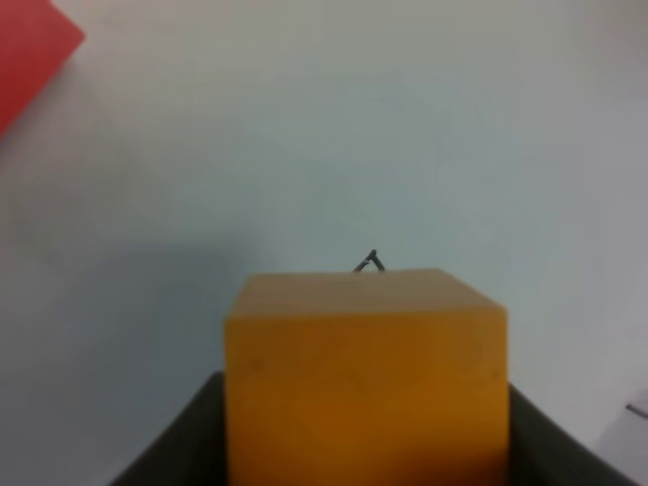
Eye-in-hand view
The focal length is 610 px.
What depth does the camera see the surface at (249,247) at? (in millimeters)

About 226 mm from the camera.

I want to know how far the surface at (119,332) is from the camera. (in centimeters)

Maybe 20.9 cm.

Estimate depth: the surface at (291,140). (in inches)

About 8.9 in from the camera.

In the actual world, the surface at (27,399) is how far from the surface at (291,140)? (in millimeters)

125 mm or so.

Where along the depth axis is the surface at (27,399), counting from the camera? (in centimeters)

19.8 cm, roughly.

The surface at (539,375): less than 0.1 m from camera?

No.

